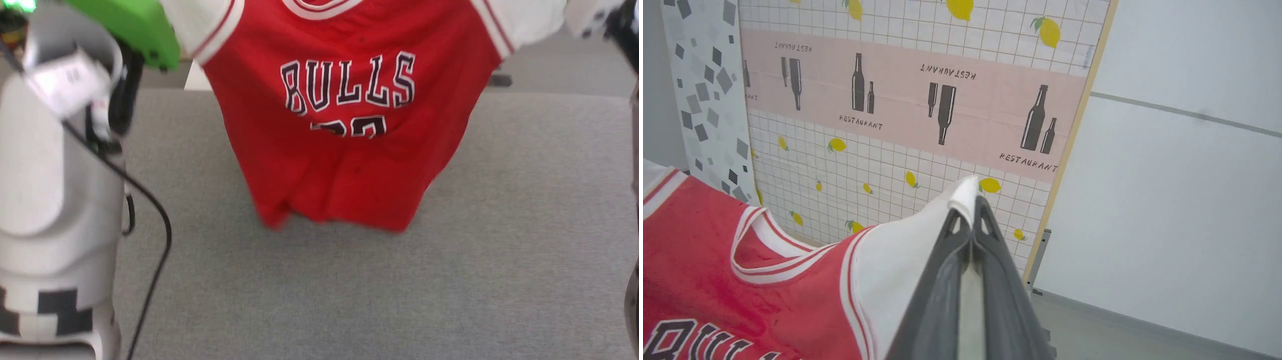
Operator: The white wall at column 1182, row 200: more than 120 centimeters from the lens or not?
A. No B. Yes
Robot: A
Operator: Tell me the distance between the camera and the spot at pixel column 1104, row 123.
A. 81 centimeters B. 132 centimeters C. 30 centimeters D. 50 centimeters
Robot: A
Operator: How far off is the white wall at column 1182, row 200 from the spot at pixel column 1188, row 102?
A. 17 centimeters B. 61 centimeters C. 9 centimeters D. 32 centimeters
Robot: D
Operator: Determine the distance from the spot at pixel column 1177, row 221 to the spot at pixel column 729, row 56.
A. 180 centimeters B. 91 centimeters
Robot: A
